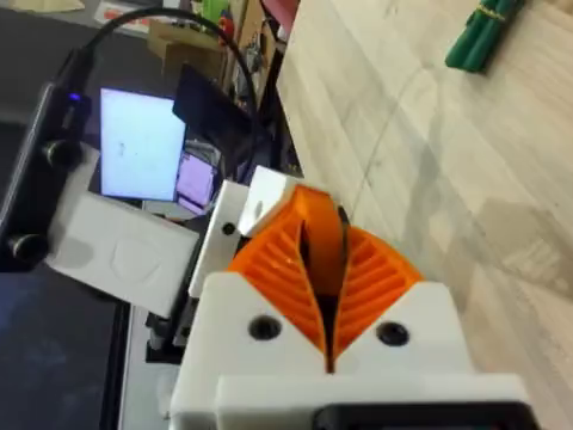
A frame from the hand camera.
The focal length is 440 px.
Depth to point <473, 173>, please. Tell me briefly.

Maybe 31.9 cm.

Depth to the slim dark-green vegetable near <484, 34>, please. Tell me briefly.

Maybe 29.8 cm.

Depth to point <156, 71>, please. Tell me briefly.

Maybe 250.7 cm.

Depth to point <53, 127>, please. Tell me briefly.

Maybe 26.2 cm.

